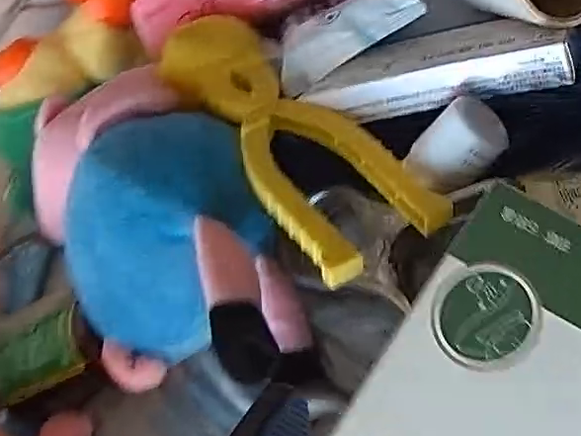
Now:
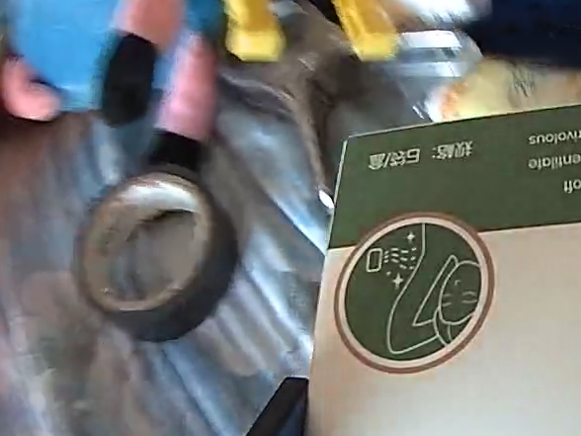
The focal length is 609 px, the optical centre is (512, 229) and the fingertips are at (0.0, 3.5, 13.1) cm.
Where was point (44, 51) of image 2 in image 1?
[136, 331]
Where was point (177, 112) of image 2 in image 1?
[280, 333]
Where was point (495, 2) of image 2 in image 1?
[509, 129]
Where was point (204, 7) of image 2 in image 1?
[255, 233]
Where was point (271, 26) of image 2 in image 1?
[347, 251]
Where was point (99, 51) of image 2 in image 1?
[188, 313]
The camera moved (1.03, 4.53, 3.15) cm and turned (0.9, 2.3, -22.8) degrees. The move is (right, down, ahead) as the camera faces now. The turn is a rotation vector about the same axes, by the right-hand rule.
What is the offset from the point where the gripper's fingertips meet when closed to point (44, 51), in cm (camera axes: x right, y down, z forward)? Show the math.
Same point in image 1: (136, 331)
Lens distortion: too large to triangulate
Depth by eye ≈ 16.7 cm
Right of the camera ≈ -17.2 cm
Down from the camera ≈ -6.5 cm
Offset = (right, down, depth) - fingertips = (-17.2, -6.5, 16.7) - (0.0, 3.5, 13.1) = (-17.2, -10.0, 3.6) cm
Is that point where the fingertips would close? no
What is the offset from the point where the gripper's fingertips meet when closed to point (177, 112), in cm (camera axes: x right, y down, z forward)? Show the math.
Same point in image 1: (280, 333)
Lens distortion: too large to triangulate
Depth by eye ≈ 19.3 cm
Right of the camera ≈ -12.1 cm
Down from the camera ≈ -4.2 cm
Offset = (right, down, depth) - fingertips = (-12.1, -4.2, 19.3) - (0.0, 3.5, 13.1) = (-12.1, -7.7, 6.2) cm
Is that point where the fingertips would close? no
